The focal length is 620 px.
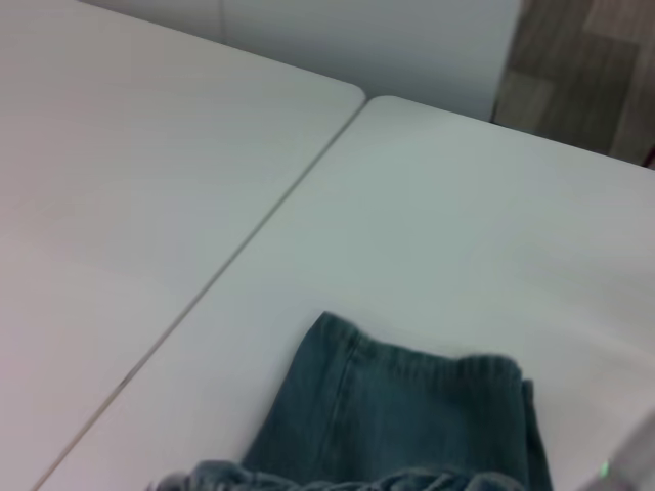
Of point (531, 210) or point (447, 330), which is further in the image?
point (531, 210)

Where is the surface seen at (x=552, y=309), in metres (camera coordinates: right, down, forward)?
(0.202, 0.053, 0.549)

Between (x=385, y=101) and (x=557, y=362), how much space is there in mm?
398

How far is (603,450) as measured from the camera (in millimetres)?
458

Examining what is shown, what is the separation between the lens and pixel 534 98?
1.82 m

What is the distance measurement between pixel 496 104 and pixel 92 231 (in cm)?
50.9

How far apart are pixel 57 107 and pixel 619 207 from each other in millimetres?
640

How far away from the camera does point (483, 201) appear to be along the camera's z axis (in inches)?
25.54

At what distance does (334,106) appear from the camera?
0.77 meters

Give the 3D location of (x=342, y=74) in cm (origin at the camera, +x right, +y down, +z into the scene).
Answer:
(2.8, -23.4, 83.7)

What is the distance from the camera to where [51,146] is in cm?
69.6

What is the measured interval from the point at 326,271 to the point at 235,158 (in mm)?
195

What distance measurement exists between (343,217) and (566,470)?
0.992 feet

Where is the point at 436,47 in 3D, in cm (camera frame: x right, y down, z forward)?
(13.8, -24.2, 75.4)

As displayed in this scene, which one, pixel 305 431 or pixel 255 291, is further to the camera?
pixel 255 291

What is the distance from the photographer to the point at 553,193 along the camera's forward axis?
0.66m

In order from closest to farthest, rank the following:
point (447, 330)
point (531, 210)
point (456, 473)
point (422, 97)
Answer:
point (456, 473) → point (447, 330) → point (531, 210) → point (422, 97)

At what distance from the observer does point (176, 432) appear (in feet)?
1.52

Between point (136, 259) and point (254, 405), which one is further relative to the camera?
point (136, 259)

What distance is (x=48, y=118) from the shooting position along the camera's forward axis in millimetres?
734

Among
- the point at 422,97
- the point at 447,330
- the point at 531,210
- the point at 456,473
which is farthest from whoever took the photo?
the point at 422,97

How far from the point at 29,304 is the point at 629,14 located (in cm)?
228.2

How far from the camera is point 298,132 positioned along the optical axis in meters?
0.73
